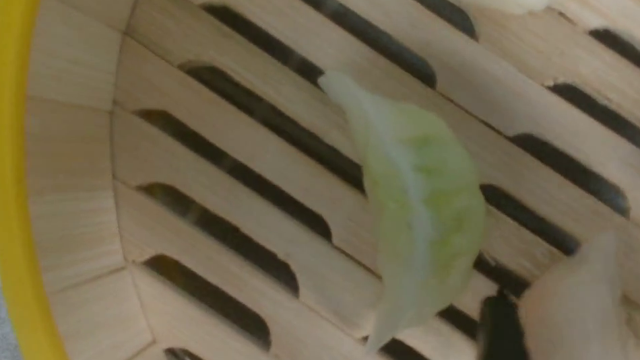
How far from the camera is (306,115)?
0.436 feet

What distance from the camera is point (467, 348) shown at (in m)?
0.129

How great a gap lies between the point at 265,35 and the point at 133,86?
31mm

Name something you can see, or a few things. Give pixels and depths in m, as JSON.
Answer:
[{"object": "greenish dumpling", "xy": [424, 204], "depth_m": 0.119}, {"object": "pinkish dumpling", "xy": [579, 338], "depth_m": 0.119}]

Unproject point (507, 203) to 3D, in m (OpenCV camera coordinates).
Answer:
(0.040, 0.005, 0.126)

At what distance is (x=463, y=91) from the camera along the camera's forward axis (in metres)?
0.126

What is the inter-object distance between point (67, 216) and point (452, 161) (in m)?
0.076

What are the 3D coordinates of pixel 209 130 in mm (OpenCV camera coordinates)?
(-24, -11, 137)

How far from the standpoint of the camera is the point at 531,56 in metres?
0.124

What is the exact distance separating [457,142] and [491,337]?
1.73 inches

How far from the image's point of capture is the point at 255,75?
5.29 inches

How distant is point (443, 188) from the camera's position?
0.394 ft

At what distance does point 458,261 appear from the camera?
12.4 cm

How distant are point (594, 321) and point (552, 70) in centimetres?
5.2

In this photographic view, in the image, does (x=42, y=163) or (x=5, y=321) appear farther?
(x=5, y=321)

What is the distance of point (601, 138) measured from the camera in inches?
4.84

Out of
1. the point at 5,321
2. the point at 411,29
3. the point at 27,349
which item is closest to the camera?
the point at 27,349
